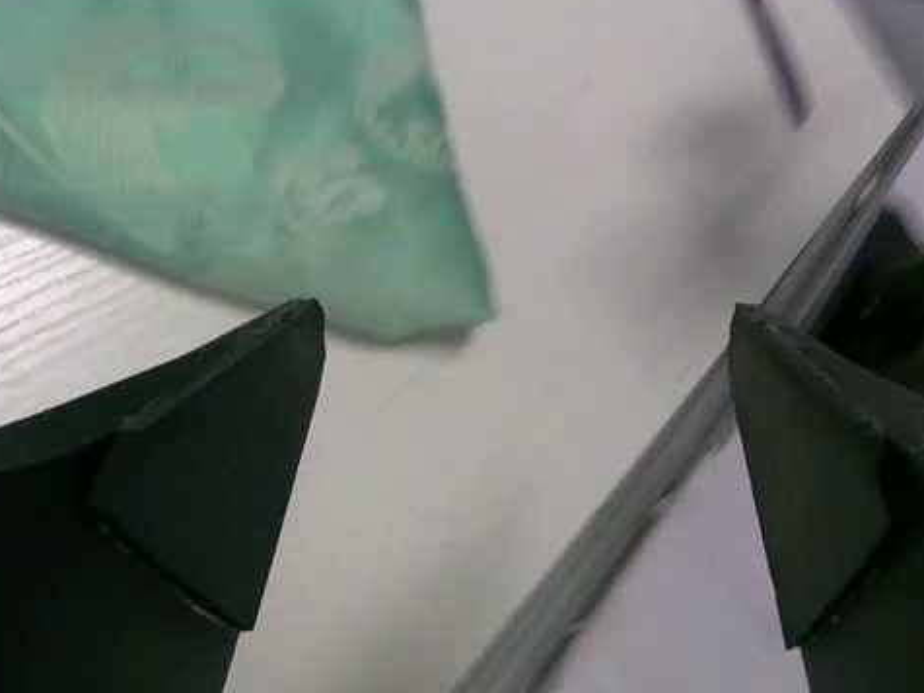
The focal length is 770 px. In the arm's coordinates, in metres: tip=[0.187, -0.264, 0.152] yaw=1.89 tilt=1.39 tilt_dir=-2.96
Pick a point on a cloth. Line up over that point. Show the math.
Cloth: at (185, 69)
Where the gripper would land: (270, 435)
Gap right in the image ≈ -0.054 m
Gap up in the image ≈ 0.119 m
Image right, in the arm's axes = (cos(yaw), sin(yaw)) = (cos(1.89), sin(1.89)) = (-0.314, 0.949)
Image up, in the arm's axes = (-sin(yaw), cos(yaw)) = (-0.949, -0.314)
Move = gap right × image right + gap up × image up = -0.054 × (-0.314, 0.949) + 0.119 × (-0.949, -0.314) = (-0.096, -0.089) m
Target = tip + move = (0.187, -0.264) + (-0.096, -0.089) = (0.091, -0.353) m
Distance to move = √((-0.096)² + (-0.089)²) = 0.131 m
Lined up before moving (within 0.02 m)? 0.131 ≥ 0.02, so no
